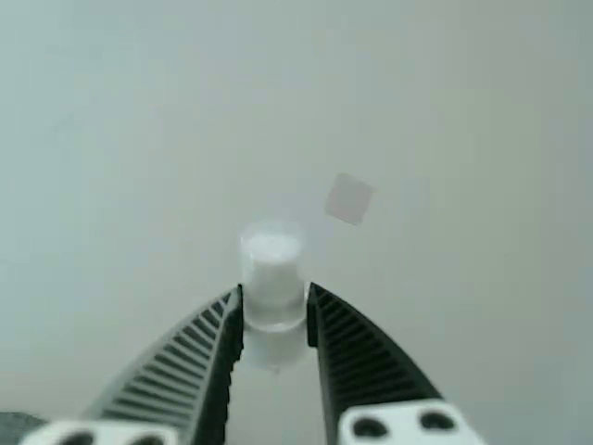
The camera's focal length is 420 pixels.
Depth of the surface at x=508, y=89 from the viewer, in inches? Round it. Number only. 25
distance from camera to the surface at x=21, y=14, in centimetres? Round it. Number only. 46
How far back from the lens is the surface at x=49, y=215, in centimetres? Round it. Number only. 48
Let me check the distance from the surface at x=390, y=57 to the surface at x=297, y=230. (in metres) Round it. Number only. 0.27
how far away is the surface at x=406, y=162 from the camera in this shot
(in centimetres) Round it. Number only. 60
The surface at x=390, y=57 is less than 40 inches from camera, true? Yep
